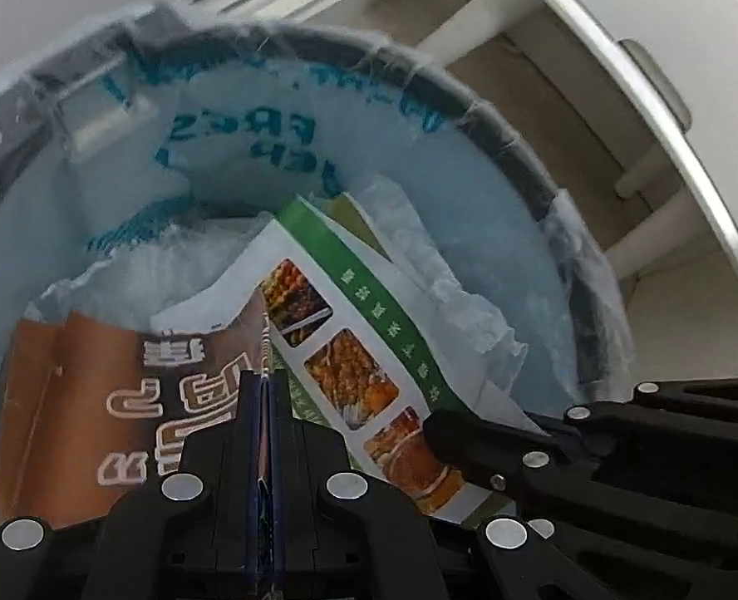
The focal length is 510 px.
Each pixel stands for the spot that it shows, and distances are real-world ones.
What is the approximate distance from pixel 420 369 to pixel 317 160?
120 millimetres

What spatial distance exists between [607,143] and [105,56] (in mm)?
780

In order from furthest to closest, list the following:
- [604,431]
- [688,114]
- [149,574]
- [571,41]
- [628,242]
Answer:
[571,41]
[628,242]
[688,114]
[604,431]
[149,574]

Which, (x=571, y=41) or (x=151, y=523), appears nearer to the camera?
(x=151, y=523)

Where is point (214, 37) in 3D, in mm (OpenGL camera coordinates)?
(-51, 92, -157)

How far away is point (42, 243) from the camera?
0.533 ft

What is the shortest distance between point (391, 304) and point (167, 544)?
0.14m

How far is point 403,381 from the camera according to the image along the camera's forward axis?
7.22 inches

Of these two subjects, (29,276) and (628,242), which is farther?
(628,242)

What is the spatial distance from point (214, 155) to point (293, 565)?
19.7 cm

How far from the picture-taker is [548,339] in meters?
0.21

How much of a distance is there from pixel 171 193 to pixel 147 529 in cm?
19.1

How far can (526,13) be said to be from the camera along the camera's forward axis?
41.2 centimetres

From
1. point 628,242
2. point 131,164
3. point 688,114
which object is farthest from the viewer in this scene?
point 628,242

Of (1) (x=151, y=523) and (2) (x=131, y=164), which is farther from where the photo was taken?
(2) (x=131, y=164)

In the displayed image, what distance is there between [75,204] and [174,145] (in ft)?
0.16

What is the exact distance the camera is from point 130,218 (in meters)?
0.22

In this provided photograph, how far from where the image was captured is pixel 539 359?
21.5cm

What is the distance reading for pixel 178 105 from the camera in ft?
0.58

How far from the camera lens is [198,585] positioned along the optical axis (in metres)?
0.07

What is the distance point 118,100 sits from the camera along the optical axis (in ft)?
0.50

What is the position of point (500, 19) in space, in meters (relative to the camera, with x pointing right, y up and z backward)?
(0.138, 0.260, -0.428)

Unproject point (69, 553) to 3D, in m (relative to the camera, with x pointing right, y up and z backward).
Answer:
(-0.044, -0.041, -0.063)
